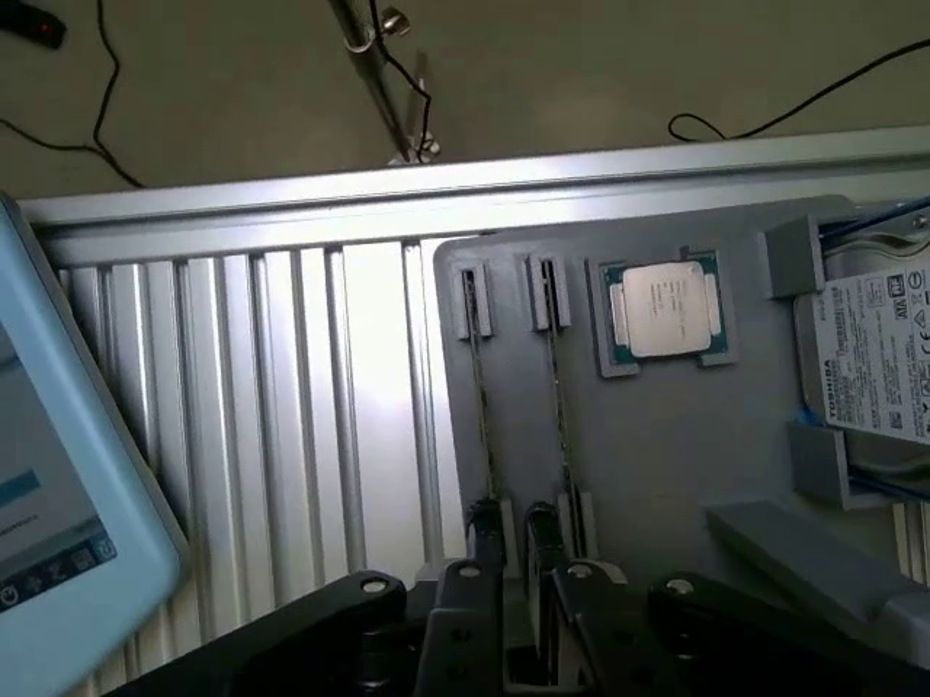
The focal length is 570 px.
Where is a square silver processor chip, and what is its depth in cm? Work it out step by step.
Pixel: (666, 312)
Endpoints: (614, 316), (707, 304)
Size in the image = √((707 − 614)² + (316 − 304)²) = 94 px
True size ≈ 4.3 cm
Distance = focal length × true size / size in the image = 570 × 4.3 / 94 = 26.1 cm
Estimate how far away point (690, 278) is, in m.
0.262
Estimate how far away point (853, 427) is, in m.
0.231
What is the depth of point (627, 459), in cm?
27.5
